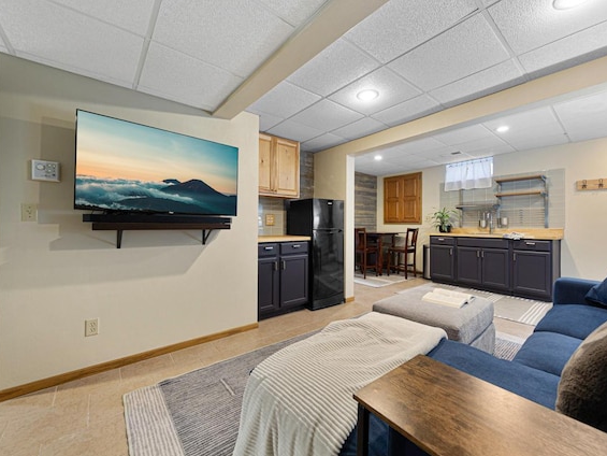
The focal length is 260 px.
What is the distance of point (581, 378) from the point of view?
0.65m

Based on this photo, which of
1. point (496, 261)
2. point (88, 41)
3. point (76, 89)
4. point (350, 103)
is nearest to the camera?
point (88, 41)

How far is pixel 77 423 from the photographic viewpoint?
4.84 ft

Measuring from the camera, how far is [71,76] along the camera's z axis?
6.22ft

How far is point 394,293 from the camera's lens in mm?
4186

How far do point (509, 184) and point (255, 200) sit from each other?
14.6ft

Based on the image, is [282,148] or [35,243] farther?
[282,148]

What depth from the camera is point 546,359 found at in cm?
127

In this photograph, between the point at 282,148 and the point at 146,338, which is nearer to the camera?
the point at 146,338

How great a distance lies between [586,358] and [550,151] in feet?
16.0

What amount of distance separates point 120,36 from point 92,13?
167 millimetres

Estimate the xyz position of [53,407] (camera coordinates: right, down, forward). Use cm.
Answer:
(-153, 109, 160)

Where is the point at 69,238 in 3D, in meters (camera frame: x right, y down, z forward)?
(-1.68, 0.07, 1.89)

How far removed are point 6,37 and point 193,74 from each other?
1.01 metres

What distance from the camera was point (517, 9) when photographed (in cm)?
149

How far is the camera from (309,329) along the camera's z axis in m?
2.78

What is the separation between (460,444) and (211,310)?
7.83 feet

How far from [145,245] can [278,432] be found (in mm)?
1885

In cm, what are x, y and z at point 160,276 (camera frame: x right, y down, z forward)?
(-122, 42, 225)

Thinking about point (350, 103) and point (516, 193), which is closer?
point (350, 103)

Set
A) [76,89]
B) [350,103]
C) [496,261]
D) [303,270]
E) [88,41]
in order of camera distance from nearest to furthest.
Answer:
1. [88,41]
2. [76,89]
3. [350,103]
4. [303,270]
5. [496,261]

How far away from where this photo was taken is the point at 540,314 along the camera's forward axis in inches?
126

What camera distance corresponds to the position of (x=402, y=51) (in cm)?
184
